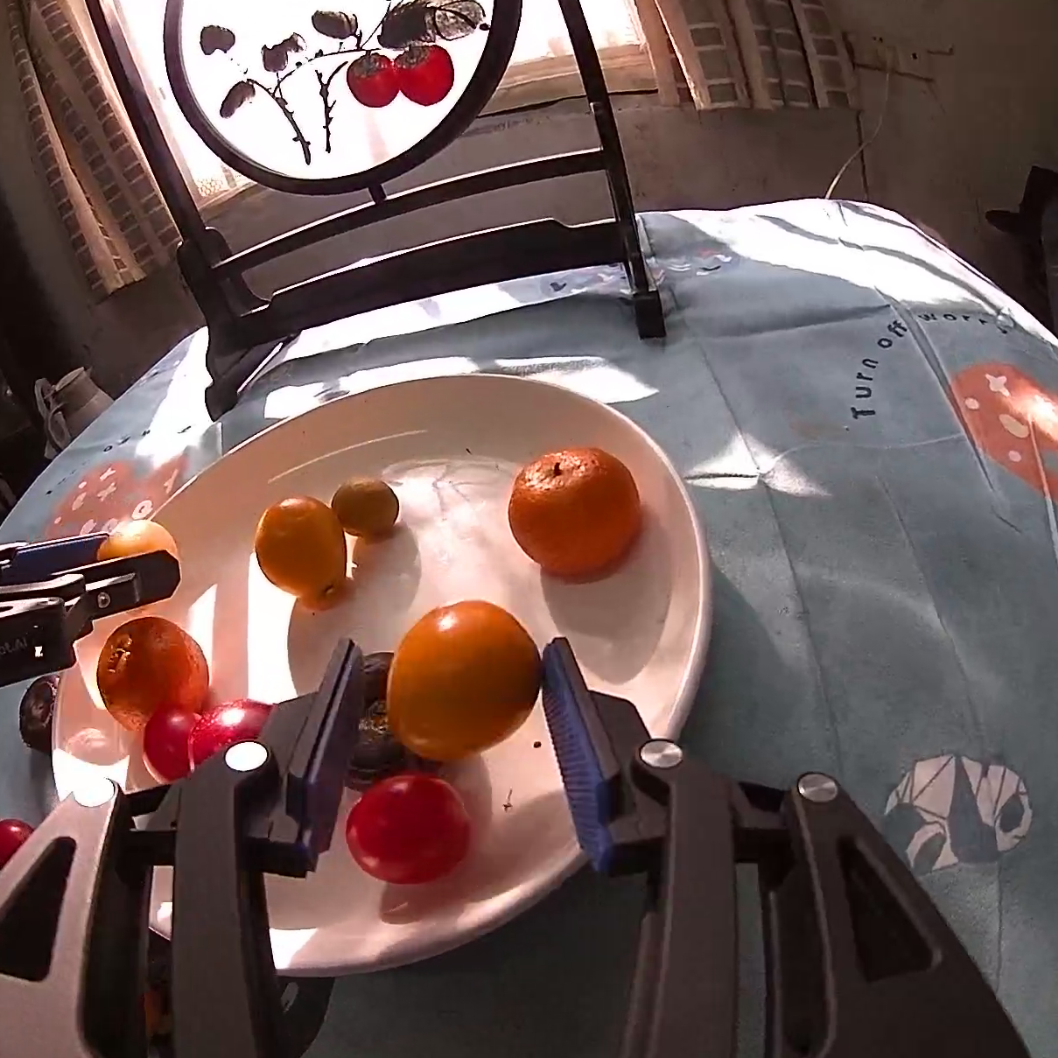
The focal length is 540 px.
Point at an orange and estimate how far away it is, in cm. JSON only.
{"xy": [464, 680], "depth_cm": 10.7}
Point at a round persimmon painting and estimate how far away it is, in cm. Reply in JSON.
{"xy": [333, 61], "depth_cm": 26.8}
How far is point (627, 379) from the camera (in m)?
0.28
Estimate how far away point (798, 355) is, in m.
0.23
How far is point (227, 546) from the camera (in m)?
0.25
